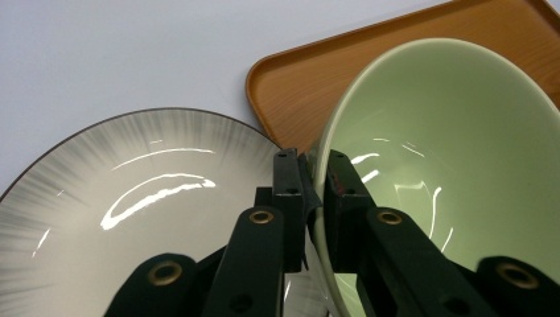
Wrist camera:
Query: How far off is point (534, 53) from whoever took this picture in centimeters? Roughly is fine. Return JSON.
Result: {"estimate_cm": 32}
Query: whats closer to the camera the pale green bowl located at (449, 172) or point (28, 164)
Return JSON.
Result: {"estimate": "pale green bowl located at (449, 172)"}
Query: Camera-to-brown wooden tray located at (311, 79) range in centimeters? Roughly is fine. Return JSON.
Result: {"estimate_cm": 24}
Query: Work out how far point (25, 134) is from the camera's viewpoint. Answer in centimeters. Roughly is fine. Return JSON.
Result: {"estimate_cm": 18}
Query: Could you estimate how far point (73, 274) is from the camera in centimeters? Roughly is fine. Return JSON.
Result: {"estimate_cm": 16}
